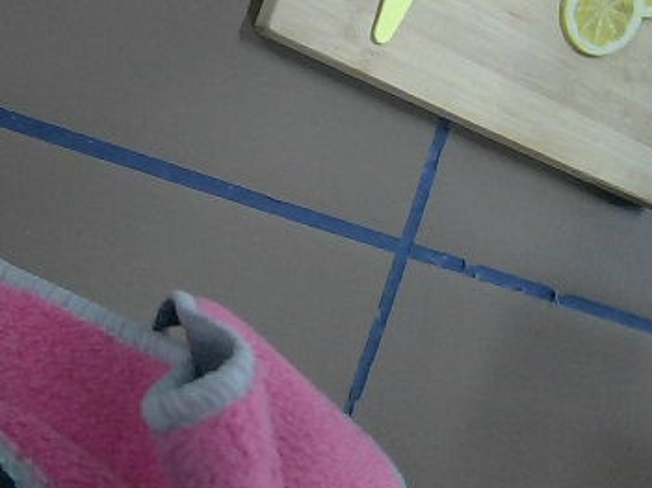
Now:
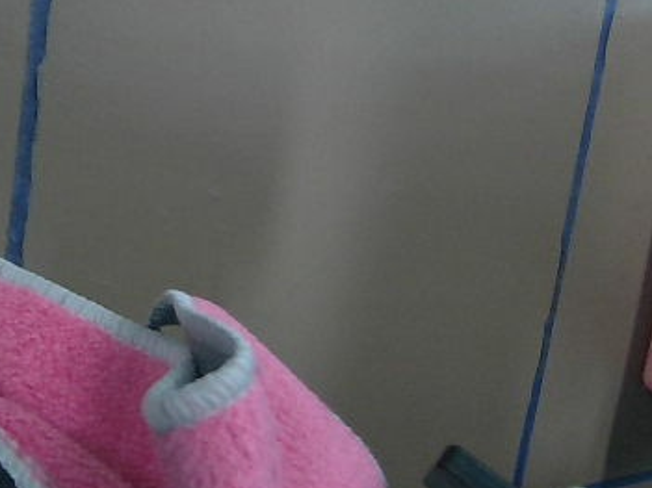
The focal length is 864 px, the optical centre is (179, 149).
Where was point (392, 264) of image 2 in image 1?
out of view
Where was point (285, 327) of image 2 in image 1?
out of view
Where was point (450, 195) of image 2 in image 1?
out of view
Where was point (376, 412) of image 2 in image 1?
out of view
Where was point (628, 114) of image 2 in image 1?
out of view
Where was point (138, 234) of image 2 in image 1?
out of view
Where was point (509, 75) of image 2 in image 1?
out of view
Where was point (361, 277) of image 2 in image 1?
out of view
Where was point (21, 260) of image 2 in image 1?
out of view
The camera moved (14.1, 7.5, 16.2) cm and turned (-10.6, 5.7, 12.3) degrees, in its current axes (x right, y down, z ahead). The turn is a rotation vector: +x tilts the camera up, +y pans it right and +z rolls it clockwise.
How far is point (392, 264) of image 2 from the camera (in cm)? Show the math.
In image 1: out of view, so can't triangulate
Depth ≈ 53.1 cm
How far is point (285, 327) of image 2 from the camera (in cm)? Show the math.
In image 1: out of view, so can't triangulate
Depth ≈ 50.2 cm
